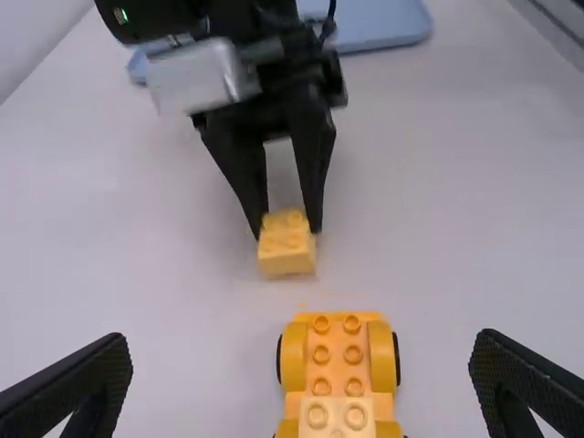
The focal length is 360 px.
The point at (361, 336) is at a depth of 18.4 centimetres.
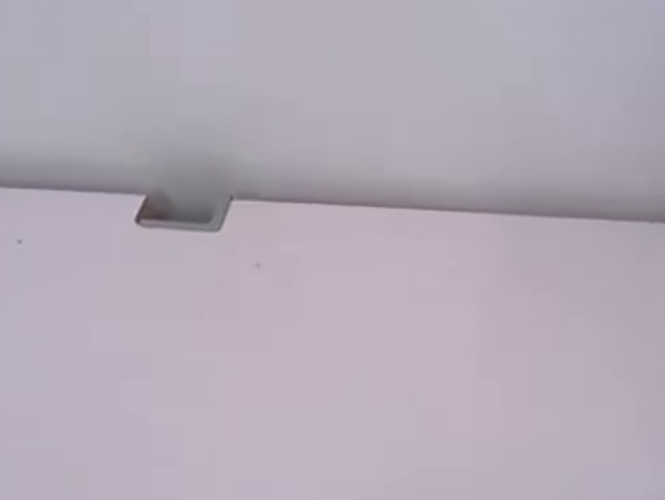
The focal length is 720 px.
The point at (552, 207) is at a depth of 48.5 centimetres.
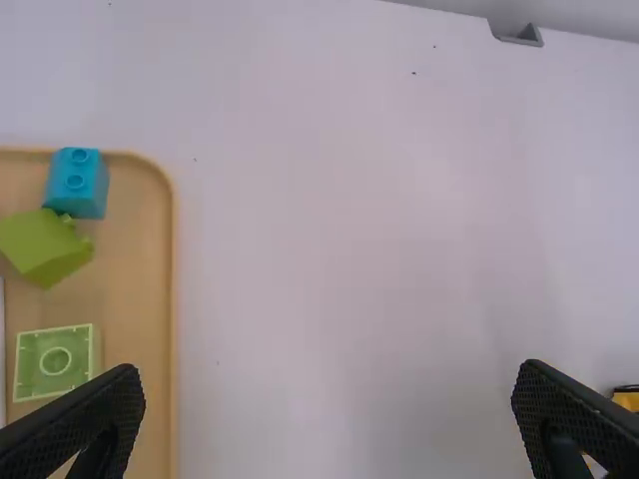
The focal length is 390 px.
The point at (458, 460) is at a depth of 24.7 centimetres.
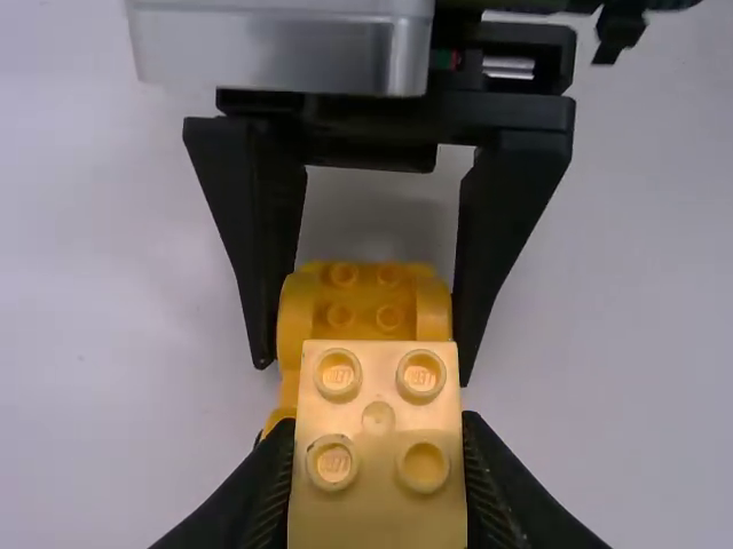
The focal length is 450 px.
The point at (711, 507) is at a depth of 14.3 centimetres.
